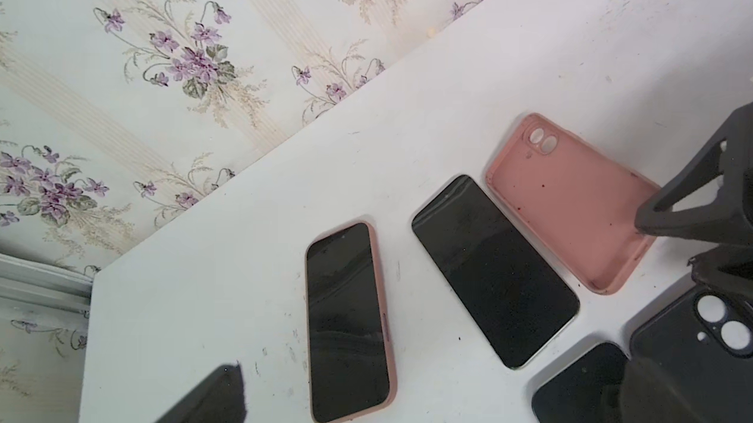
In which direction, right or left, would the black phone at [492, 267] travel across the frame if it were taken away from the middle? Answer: right
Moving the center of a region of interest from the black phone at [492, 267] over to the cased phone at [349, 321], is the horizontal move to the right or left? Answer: left
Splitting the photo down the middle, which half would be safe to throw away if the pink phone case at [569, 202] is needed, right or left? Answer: left
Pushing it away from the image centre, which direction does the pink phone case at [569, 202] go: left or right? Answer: right
